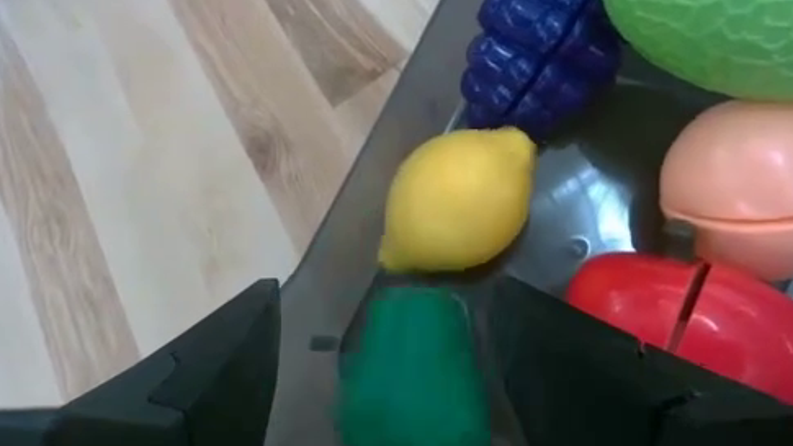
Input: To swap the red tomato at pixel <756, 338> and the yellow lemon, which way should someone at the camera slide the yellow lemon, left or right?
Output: Right.
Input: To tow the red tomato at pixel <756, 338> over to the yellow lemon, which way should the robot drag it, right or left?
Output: Left.
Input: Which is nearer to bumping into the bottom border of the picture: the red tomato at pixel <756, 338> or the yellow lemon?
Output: The red tomato.
